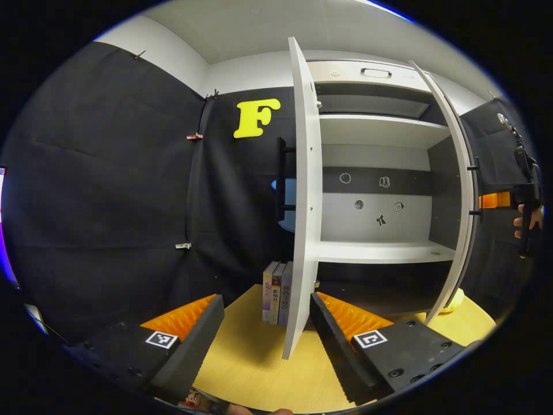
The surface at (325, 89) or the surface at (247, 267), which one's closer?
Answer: The surface at (325, 89)
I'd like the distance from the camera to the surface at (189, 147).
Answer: Approximately 935 millimeters
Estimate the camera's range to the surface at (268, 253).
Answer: Approximately 991 millimeters
